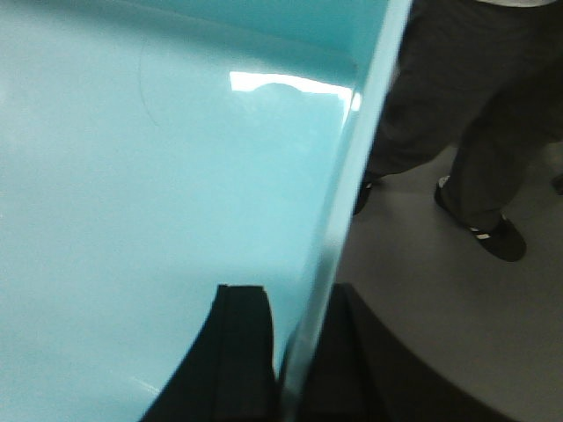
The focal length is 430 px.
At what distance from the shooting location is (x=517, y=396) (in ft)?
3.541

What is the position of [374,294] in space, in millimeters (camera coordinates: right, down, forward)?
(253, 265, 1181)

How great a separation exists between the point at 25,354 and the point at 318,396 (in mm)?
154

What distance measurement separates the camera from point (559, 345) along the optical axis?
3.707 feet

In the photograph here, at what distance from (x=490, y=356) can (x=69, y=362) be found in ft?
3.872

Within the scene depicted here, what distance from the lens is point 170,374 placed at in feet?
0.579

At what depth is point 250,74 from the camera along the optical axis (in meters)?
0.199

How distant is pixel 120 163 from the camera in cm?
19.4

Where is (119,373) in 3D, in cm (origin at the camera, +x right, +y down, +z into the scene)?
(-6.5, 7.2, 17.8)

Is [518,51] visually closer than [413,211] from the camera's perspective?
Yes

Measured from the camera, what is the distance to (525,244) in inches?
50.23

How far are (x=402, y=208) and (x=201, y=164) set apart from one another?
3.944 ft

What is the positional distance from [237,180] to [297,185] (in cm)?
2.7

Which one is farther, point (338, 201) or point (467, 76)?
point (467, 76)

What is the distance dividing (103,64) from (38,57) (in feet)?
0.102

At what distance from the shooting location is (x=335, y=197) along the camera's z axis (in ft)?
0.376

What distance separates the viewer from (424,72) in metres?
0.685

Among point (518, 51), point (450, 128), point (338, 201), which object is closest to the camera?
point (338, 201)

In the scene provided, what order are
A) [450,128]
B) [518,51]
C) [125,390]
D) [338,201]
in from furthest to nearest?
1. [450,128]
2. [518,51]
3. [125,390]
4. [338,201]

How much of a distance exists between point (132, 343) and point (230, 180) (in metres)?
0.079

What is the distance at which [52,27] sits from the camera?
20.6 centimetres

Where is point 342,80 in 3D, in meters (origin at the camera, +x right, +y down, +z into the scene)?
(0.028, -0.053, 0.198)

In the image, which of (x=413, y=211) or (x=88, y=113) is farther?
(x=413, y=211)
